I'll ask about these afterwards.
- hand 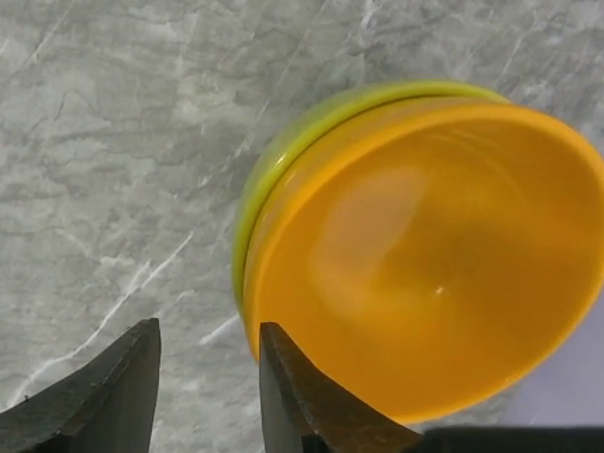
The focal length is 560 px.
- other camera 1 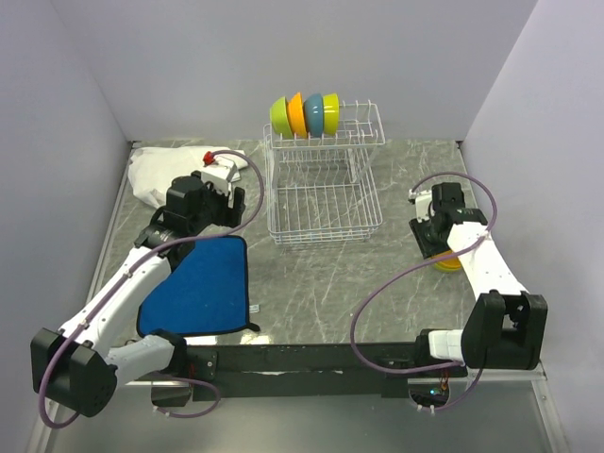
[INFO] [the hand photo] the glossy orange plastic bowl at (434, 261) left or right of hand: right
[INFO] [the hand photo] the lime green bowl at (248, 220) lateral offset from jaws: 1 cm to the right
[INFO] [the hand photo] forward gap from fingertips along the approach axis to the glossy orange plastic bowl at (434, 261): 6 cm
